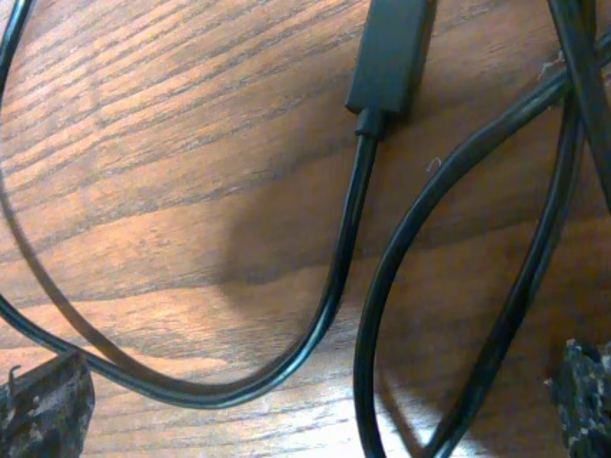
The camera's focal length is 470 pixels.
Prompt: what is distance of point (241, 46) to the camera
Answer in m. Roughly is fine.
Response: 0.13 metres

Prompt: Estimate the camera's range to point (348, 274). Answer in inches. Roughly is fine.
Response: 5 inches

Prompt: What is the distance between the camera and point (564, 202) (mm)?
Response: 96 millimetres

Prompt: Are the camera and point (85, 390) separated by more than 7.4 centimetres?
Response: yes

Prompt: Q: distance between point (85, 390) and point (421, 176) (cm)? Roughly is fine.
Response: 9 centimetres

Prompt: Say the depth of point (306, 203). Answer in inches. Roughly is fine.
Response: 5 inches

